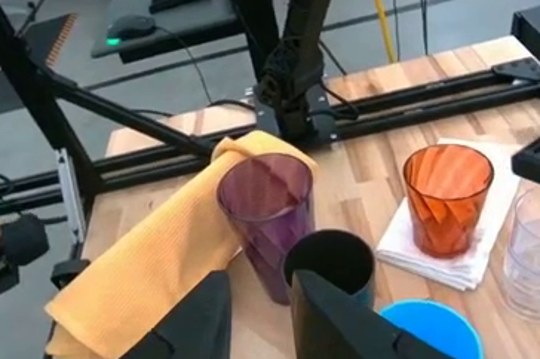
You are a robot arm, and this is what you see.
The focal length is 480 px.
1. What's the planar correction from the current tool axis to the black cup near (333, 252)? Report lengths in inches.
It's 3.6 in right and 5.3 in down.
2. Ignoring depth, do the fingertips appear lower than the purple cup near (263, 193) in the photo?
Yes.
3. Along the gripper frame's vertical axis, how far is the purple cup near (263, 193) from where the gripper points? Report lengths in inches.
Shift 4.5 in down.
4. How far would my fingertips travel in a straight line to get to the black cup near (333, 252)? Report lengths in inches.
I estimate 13.3 in.
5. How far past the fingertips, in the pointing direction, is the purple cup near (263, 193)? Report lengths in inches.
About 15.8 in, forward only.
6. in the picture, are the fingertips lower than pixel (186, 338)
No.
